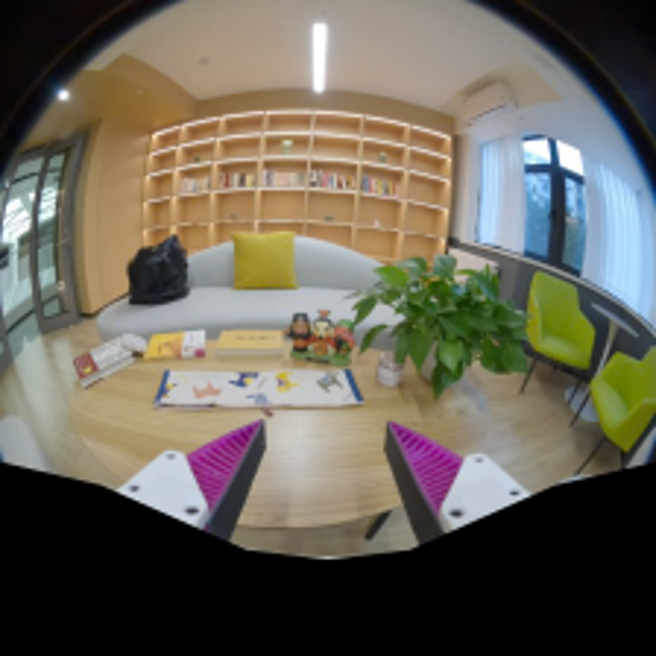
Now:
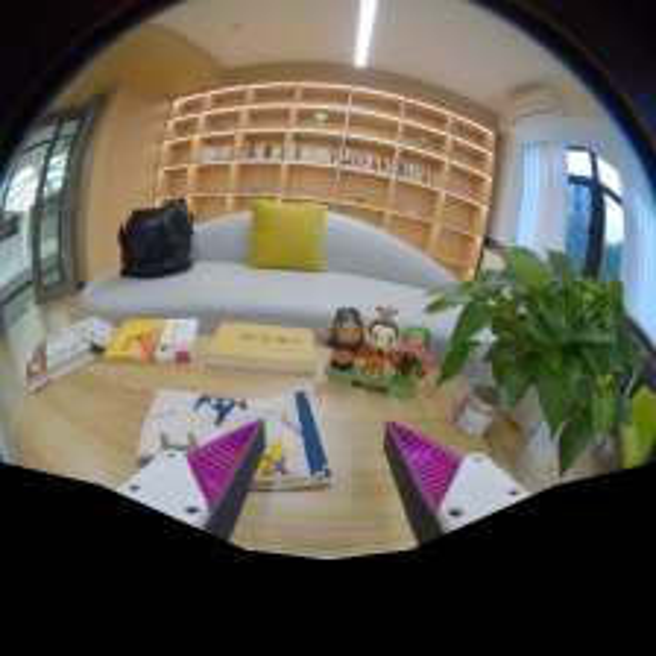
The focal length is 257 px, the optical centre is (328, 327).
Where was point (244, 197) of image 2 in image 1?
[224, 223]
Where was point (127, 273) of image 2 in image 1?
[136, 302]
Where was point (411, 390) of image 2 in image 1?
[345, 361]
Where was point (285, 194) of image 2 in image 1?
[261, 219]
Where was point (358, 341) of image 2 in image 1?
[307, 332]
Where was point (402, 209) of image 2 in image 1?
[367, 222]
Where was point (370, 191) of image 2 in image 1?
[337, 208]
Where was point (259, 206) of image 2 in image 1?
[238, 238]
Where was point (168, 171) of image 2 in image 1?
[152, 203]
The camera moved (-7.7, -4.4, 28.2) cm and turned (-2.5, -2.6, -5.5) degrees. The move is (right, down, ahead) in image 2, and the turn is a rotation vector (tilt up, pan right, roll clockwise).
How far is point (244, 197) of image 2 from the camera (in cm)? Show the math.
Same point in image 1: (224, 223)
Lens distortion: too large to triangulate
Depth ≈ 240.5 cm
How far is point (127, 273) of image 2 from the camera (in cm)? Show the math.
Same point in image 1: (136, 302)
Lens distortion: too large to triangulate
Depth ≈ 87.1 cm
